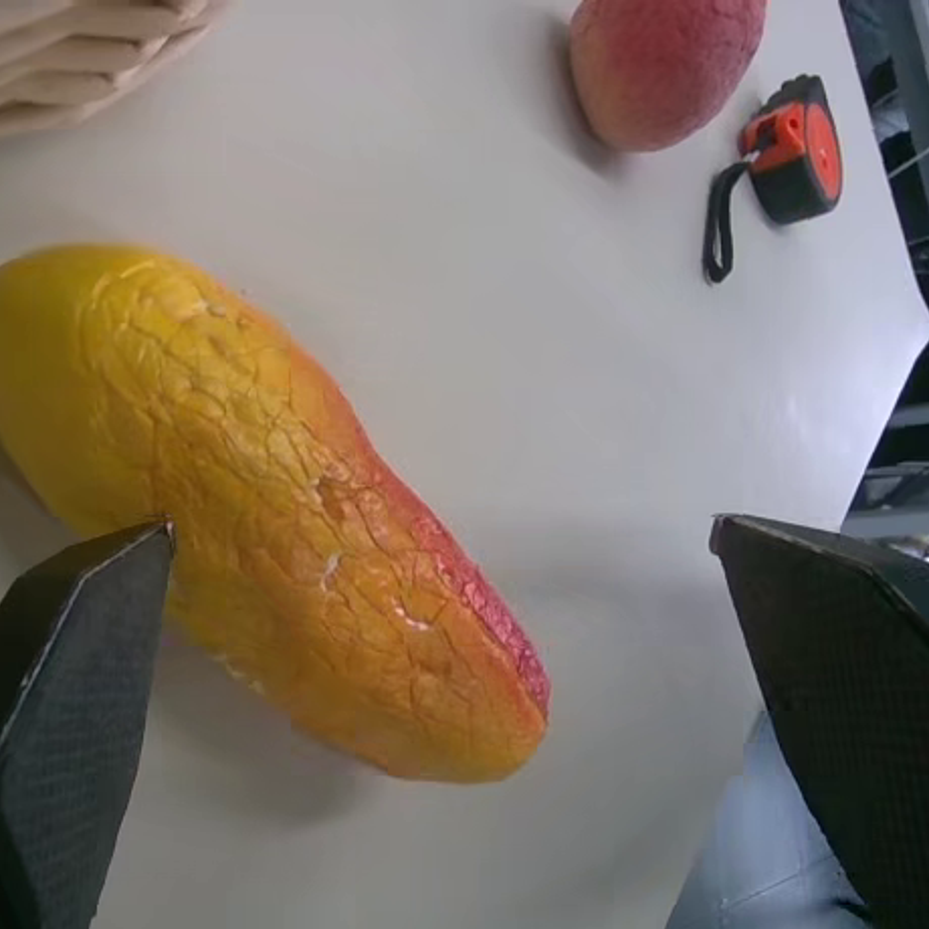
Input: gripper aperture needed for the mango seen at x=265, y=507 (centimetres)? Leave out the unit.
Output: 4
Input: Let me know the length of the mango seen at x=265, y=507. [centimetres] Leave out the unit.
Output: 11
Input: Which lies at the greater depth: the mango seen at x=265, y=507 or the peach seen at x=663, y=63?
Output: peach
